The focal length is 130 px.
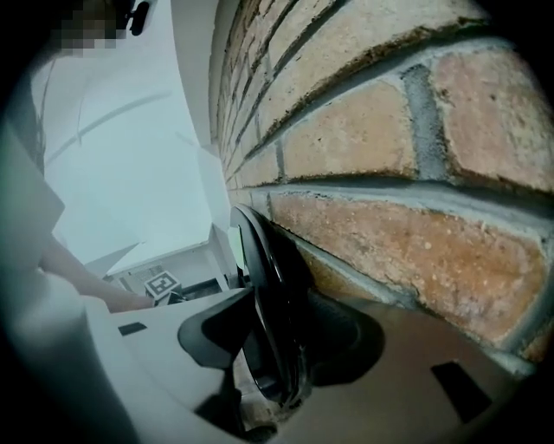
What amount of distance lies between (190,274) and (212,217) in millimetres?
709

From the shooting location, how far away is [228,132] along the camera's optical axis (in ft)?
1.171

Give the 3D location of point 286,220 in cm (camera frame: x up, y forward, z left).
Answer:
(0.5, 15.2, -0.7)

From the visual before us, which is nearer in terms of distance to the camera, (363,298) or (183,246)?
(363,298)

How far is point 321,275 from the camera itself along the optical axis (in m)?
0.120

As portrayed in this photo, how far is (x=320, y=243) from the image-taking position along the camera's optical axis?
0.104 metres

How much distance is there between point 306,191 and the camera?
10.3 centimetres

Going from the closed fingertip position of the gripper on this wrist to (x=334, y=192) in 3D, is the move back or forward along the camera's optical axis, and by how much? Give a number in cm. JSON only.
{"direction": "back", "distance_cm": 2.9}

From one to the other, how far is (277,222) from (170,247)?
846 mm

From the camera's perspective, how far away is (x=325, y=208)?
0.090 metres

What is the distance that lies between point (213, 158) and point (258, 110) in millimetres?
1058

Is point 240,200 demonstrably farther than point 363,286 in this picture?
Yes

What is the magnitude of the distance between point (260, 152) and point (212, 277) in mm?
1501

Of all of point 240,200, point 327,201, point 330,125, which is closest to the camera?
point 330,125

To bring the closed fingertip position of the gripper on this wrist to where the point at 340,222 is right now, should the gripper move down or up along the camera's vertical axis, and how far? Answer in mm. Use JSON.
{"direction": "up", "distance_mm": 55}

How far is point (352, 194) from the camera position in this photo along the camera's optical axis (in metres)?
0.066

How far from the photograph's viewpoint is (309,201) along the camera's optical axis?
103mm

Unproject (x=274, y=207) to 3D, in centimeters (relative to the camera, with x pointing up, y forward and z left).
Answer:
(2.3, 17.3, 0.7)

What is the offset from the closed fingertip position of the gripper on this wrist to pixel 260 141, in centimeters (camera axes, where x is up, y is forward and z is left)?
(16.4, 4.9, 1.8)

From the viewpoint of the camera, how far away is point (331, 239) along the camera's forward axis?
3.63 inches

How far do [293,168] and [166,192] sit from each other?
1292 millimetres

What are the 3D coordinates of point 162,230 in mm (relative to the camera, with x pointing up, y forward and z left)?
(-48, 951, 1075)

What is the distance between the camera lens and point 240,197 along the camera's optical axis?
43.3 centimetres

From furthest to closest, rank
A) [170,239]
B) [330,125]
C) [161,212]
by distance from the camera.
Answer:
[161,212] > [170,239] > [330,125]

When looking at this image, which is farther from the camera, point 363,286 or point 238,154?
point 238,154

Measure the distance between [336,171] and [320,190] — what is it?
0.019 metres

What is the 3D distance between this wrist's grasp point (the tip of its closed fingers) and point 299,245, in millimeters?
49
